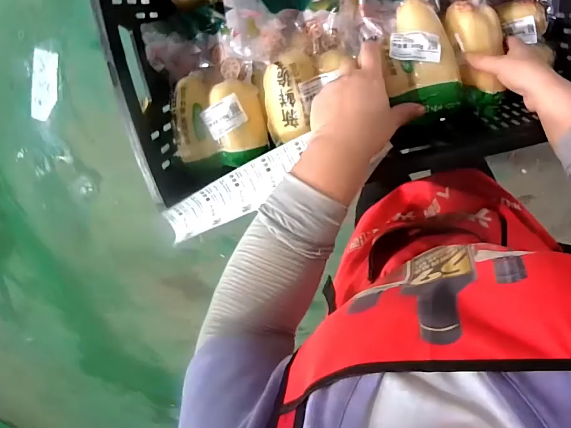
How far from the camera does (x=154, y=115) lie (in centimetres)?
48.7

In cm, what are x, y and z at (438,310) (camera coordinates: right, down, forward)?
(9.2, 6.2, 22.7)

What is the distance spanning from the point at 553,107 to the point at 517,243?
0.18m

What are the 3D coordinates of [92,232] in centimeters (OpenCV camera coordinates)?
(-84.3, 10.3, 155.9)

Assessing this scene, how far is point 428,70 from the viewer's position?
0.40m

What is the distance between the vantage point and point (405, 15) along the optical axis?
1.358ft

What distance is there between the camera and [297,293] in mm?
350

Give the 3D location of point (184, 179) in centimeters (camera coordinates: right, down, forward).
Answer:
(-14.0, -4.4, 52.9)

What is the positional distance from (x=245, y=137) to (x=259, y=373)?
0.30 m

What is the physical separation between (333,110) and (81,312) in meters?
1.86

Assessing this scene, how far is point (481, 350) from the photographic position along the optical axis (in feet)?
0.62

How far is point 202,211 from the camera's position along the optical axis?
47.1 cm

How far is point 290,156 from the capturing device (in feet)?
1.42

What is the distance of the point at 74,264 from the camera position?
162.9 cm

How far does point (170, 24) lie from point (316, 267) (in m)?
0.40

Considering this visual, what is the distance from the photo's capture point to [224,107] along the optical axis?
47.8cm
